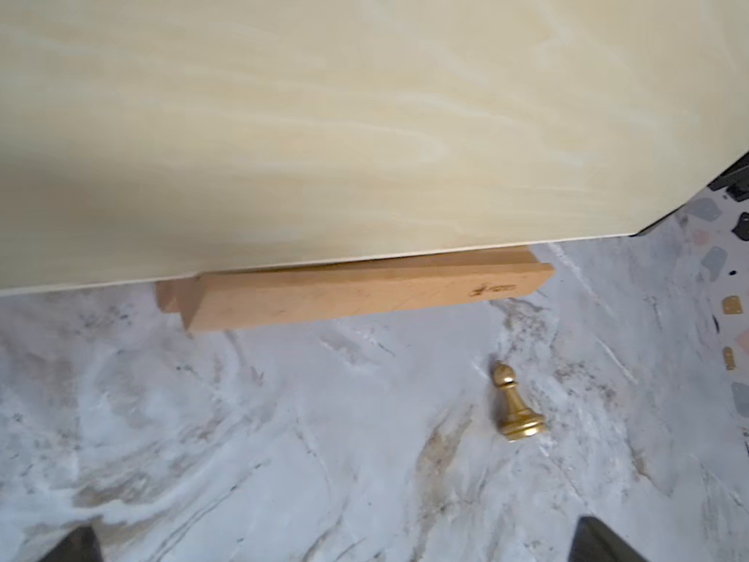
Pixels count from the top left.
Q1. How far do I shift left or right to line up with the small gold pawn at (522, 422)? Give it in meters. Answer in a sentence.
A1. The side-to-side move that centers the gripper on the small gold pawn at (522, 422) is 0.108 meters to the right.

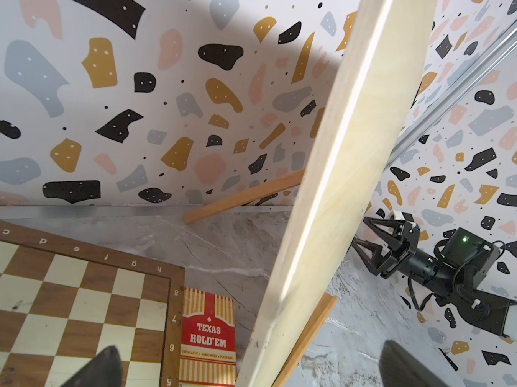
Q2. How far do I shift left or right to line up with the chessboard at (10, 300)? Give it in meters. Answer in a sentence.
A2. The side-to-side move that centers the gripper on the chessboard at (10, 300) is 0.176 meters to the left.

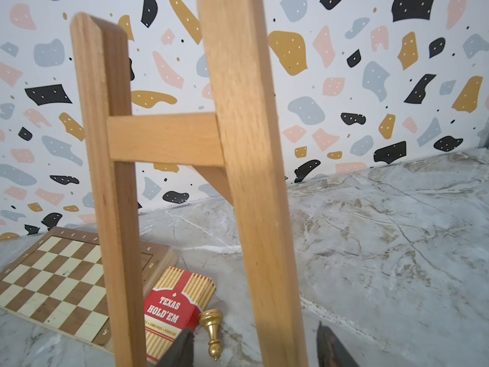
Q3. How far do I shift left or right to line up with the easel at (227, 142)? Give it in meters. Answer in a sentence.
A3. The side-to-side move that centers the gripper on the easel at (227, 142) is 0.011 meters to the left.

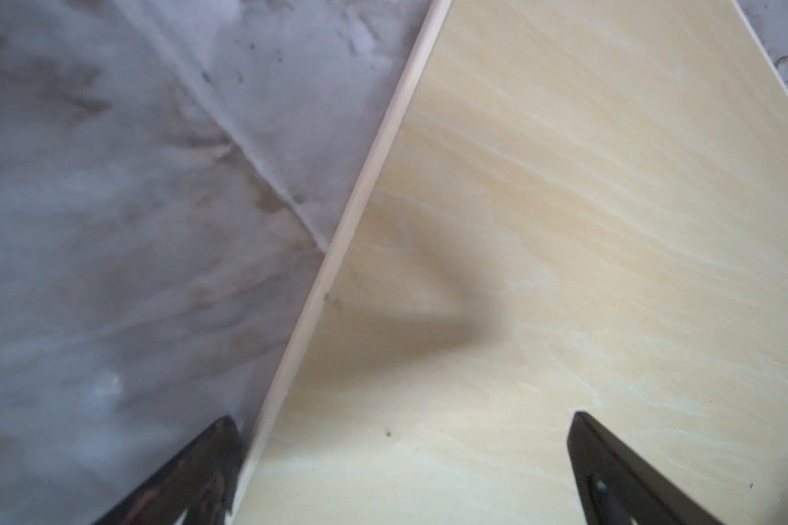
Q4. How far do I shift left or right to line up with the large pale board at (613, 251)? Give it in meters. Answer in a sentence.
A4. The side-to-side move that centers the gripper on the large pale board at (613, 251) is 0.090 meters to the right.

